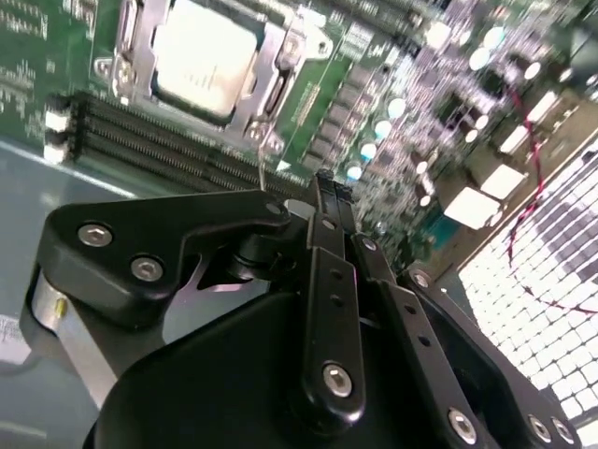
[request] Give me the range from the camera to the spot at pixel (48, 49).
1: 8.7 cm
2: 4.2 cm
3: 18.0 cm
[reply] 3: 18.0 cm
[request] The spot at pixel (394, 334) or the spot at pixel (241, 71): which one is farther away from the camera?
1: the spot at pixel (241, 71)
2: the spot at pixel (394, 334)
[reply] 1: the spot at pixel (241, 71)
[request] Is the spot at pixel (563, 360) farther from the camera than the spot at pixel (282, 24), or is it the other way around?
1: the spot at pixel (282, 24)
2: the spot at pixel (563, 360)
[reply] 1: the spot at pixel (282, 24)
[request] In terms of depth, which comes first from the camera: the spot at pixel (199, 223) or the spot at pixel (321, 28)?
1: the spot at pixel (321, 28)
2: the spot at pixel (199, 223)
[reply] 2: the spot at pixel (199, 223)
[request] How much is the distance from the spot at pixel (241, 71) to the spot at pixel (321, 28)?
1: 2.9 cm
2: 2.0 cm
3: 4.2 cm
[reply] 3: 4.2 cm
